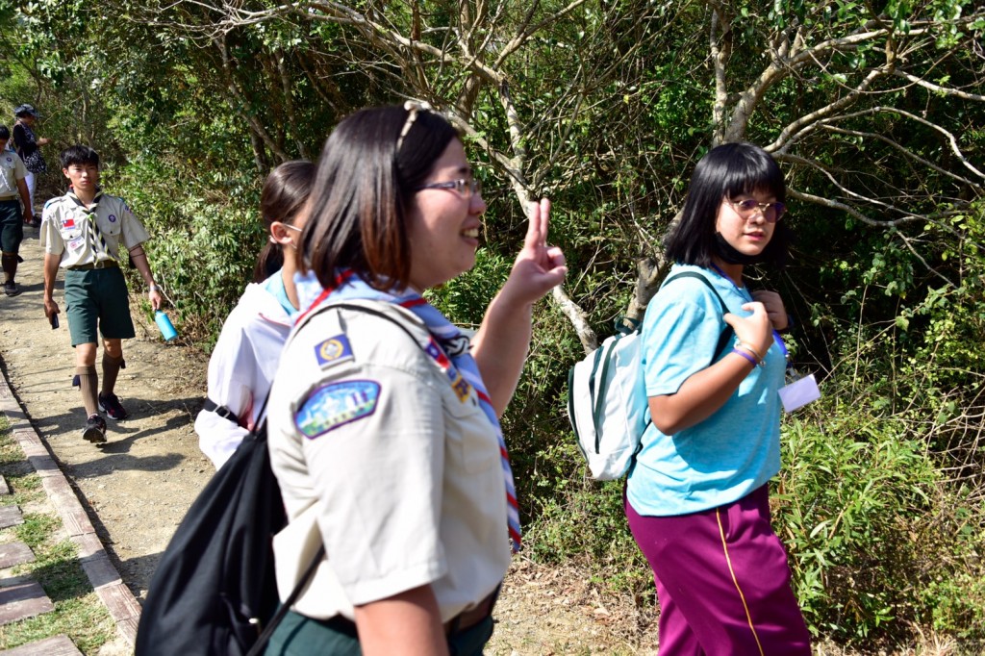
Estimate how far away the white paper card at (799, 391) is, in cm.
260.7
